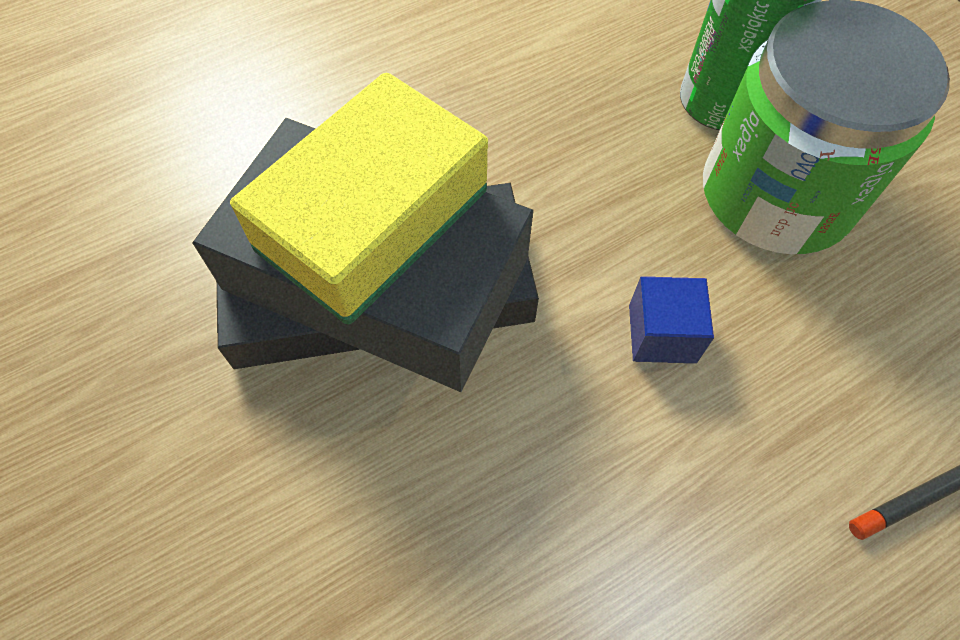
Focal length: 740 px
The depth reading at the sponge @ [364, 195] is 29 cm.
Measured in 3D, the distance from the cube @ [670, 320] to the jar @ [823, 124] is 11 cm.
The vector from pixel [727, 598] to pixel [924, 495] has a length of 10 cm.
